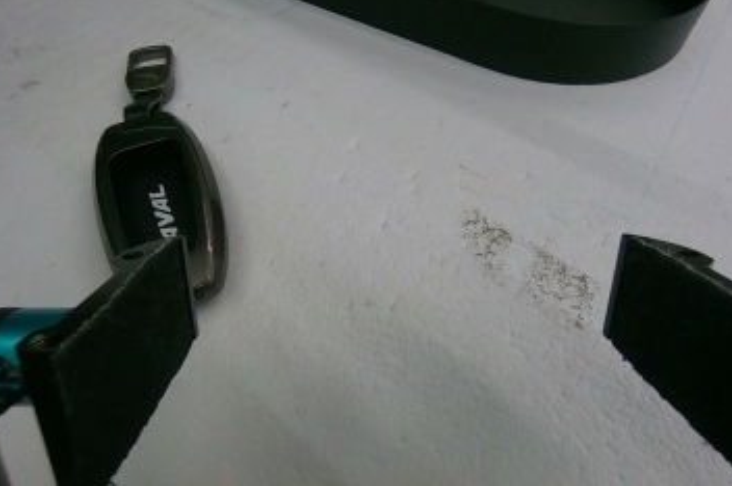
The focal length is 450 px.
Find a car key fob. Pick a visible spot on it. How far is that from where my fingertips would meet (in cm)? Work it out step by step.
Where the fingertips would meet: pixel (386, 262), depth ~ 11.2 cm
Car key fob: pixel (157, 194), depth ~ 16.4 cm
Ahead = object depth - fingertip depth = 16.4 - 11.2 = 5.2 cm
Right of the fingertips ~ -7.9 cm
Down from the fingertips ~ -2.2 cm
Total distance = sqrt(ahead**2 + right**2 + down**2) = sqrt(5.2**2 + (-7.9)**2 + (-2.2)**2) = 9.7 cm
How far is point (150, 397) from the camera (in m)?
0.076
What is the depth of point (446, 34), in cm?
22.0
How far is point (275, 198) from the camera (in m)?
0.173
